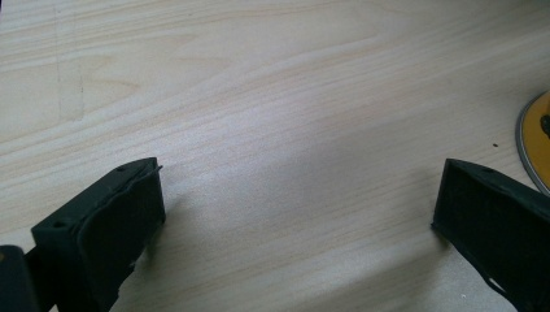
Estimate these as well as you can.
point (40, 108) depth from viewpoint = 12.5 centimeters
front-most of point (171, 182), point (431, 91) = point (171, 182)
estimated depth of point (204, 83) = 13.5 centimeters
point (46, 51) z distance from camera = 14.0 centimeters
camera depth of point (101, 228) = 6.2 centimeters
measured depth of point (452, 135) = 12.7 centimeters
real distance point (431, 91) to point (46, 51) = 19.2 centimeters
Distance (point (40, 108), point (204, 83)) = 7.3 centimeters
